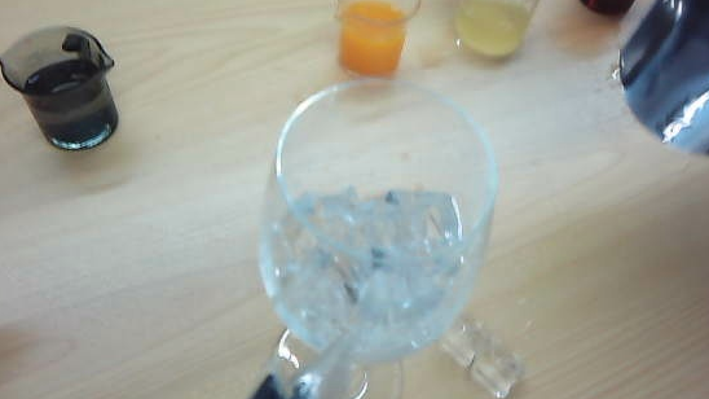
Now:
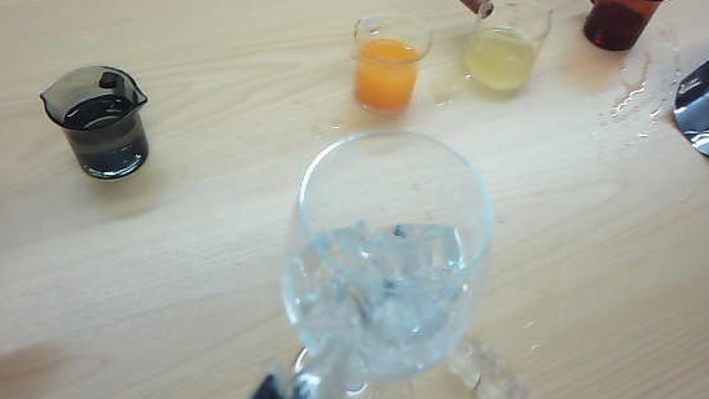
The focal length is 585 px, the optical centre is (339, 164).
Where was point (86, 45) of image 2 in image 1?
[49, 9]
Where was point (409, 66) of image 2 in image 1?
[396, 28]
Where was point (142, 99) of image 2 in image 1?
[109, 62]
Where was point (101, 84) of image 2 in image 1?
[64, 47]
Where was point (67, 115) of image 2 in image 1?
[28, 82]
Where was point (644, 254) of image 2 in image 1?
[643, 224]
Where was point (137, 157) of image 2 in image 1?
[106, 127]
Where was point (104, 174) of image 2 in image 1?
[70, 145]
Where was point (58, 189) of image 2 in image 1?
[21, 162]
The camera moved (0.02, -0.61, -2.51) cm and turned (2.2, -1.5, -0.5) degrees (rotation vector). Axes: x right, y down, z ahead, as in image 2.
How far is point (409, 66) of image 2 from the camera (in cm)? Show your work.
In image 1: (396, 28)
Lens distortion: small
With the camera's turn undone = (396, 28) rotated by (-2.2, 1.5, 0.5) degrees = (412, 52)
Parallax in y = 52 - 66 = -14 px
Pixels from centre = 52 - 164 = -112 px
Depth = (focal length * move down - pixels from centre * move ahead) / parallax = (585 * (-0.61) - (-112) * (-2.51)) / (-14) = (-356.85 - 281.12) / (-14) = -637.97 / (-14) = 45.6 cm
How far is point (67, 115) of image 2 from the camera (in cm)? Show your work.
In image 1: (28, 82)
Lens distortion: small
With the camera's turn undone = (28, 82) rotated by (-2.2, 1.5, 0.5) degrees = (49, 103)
Parallax in x = 49 - 67 = -18 px
Pixels from centre = 49 - 339 = -290 px
Depth = (focal length * move right - pixels from centre * move ahead) / parallax = (585 * 0.02 - (-290) * (-2.51)) / (-18) = (11.7 - 727.9) / (-18) = -716.2 / (-18) = 39.8 cm
